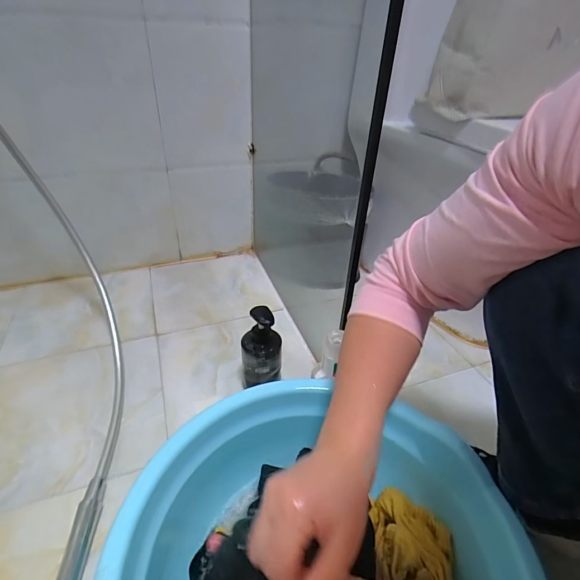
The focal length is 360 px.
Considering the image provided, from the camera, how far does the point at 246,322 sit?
79.7 cm

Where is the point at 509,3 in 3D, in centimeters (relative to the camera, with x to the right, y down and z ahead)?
(33.2, -43.3, 54.2)

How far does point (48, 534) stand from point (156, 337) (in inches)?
14.51

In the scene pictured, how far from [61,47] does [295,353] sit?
29.30 inches

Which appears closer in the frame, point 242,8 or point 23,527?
point 23,527

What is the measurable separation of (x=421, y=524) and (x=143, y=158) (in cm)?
104.3

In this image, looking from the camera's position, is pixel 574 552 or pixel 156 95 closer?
pixel 574 552

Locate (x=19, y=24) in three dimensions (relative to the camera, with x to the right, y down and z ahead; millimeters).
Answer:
(-485, -476, 645)

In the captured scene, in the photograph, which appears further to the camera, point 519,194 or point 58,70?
point 58,70

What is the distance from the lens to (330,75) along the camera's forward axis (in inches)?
39.36

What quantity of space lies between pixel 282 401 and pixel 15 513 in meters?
0.39

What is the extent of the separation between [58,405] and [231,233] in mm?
570

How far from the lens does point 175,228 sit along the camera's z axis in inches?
37.02

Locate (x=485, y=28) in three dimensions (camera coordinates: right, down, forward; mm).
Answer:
(309, -414, 568)

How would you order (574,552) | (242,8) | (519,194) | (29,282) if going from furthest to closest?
(29,282) > (242,8) > (574,552) > (519,194)

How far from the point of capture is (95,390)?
0.65 meters

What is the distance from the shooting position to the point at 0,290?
89.3 cm

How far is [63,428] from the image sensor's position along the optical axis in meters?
0.60

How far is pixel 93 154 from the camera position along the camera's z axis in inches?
37.99

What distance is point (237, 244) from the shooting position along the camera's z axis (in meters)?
1.02

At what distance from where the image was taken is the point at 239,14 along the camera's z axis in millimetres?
638

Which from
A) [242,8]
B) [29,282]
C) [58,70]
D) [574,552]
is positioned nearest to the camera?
[574,552]

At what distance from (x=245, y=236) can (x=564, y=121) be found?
84.5cm
